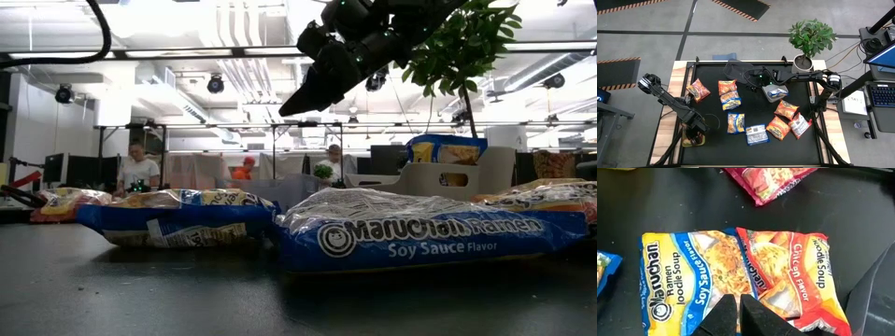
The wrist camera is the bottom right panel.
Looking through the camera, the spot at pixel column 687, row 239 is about 29.4 cm away.
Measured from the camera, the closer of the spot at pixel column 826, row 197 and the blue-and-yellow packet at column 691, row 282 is the blue-and-yellow packet at column 691, row 282.
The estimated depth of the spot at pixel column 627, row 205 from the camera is 33.9 cm.
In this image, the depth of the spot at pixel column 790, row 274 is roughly 27.8 cm.
